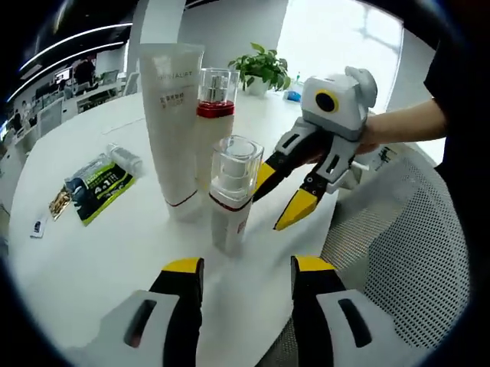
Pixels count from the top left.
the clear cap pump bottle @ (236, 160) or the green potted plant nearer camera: The clear cap pump bottle
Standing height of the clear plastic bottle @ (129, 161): 1.2 in
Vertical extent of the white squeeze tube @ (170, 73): 7.1 in
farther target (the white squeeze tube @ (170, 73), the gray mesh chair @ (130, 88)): The gray mesh chair
